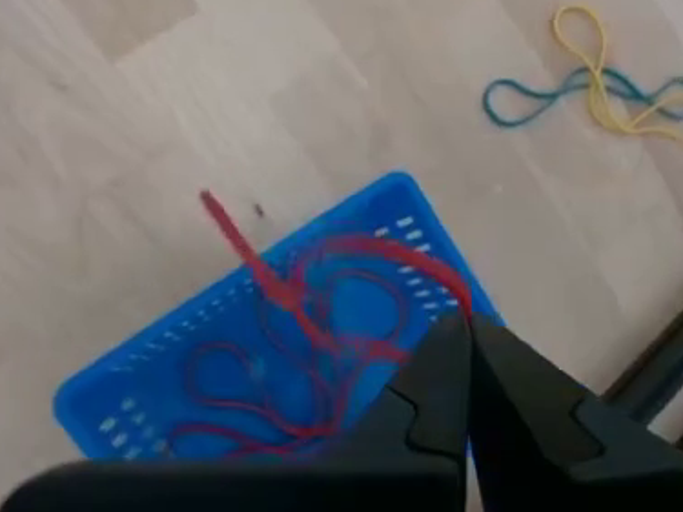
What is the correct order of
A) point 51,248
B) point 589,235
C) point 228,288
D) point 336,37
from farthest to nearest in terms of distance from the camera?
1. point 589,235
2. point 336,37
3. point 51,248
4. point 228,288

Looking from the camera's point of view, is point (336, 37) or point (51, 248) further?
point (336, 37)

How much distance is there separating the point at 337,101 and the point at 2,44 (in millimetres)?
145

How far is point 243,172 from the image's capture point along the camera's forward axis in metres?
0.284

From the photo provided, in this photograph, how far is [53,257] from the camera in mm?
265

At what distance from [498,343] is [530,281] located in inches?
9.31

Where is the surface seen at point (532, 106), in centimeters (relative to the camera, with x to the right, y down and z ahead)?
(10.7, -8.4, 31.8)

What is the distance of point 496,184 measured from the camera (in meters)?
0.310

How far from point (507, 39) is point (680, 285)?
0.179 metres

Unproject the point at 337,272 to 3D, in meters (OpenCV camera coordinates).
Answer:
(-0.001, 0.008, 0.287)

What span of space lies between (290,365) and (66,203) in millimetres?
120

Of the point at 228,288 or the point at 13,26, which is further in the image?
the point at 13,26

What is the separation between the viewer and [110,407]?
236mm

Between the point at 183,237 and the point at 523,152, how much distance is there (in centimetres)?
18.2

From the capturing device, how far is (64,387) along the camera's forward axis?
210mm

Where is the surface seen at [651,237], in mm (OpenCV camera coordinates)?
(184, -11, 330)

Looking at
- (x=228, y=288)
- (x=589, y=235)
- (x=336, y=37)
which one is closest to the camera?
(x=228, y=288)

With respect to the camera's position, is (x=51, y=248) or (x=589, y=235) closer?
(x=51, y=248)

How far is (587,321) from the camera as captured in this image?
1.042 ft

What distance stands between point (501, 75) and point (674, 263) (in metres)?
0.154

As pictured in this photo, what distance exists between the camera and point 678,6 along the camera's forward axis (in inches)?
13.53

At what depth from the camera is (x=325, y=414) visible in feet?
0.925

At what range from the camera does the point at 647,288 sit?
0.327 meters
